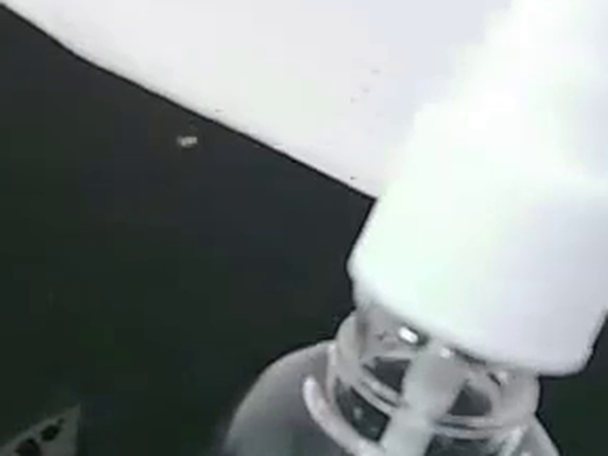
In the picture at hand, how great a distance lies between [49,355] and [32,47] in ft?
0.67

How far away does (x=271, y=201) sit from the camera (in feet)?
1.10

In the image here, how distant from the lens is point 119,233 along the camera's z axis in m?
0.29

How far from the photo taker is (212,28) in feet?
1.38

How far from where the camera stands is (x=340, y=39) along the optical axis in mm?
392

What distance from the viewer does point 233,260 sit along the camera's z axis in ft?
0.98

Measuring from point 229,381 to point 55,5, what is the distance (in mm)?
279

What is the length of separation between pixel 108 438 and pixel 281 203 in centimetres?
13.8

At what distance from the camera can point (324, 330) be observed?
0.28 m

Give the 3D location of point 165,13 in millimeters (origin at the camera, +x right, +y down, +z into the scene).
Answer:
(-62, -96, 432)

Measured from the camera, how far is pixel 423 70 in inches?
14.89

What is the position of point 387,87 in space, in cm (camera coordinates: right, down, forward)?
(3.3, -5.5, 38.8)

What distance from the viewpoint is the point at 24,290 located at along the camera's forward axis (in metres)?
0.26

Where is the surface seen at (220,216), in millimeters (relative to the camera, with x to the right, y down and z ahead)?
(-28, -4, 319)

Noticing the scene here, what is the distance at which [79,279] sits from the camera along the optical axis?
269 mm
